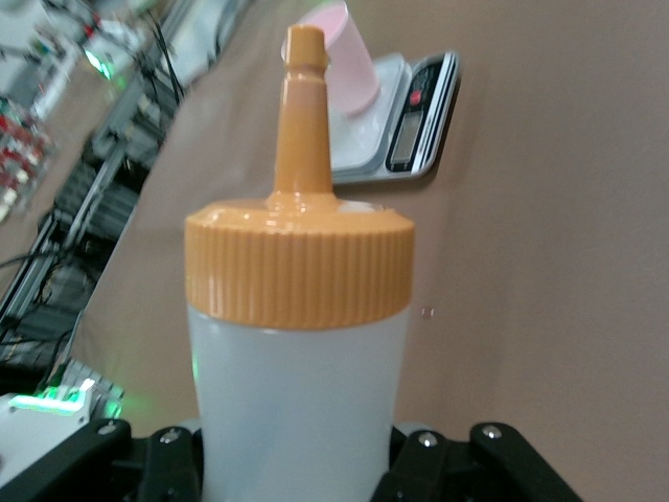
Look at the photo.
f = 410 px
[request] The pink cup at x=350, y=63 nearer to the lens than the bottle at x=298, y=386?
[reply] no
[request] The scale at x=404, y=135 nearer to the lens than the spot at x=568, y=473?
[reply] no
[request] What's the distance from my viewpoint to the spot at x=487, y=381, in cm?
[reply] 27.5 centimeters
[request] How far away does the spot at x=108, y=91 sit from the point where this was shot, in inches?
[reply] 58.7 inches
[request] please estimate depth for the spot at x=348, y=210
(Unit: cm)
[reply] 8.0 centimeters
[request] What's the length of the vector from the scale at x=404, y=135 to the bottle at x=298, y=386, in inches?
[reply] 14.0 inches
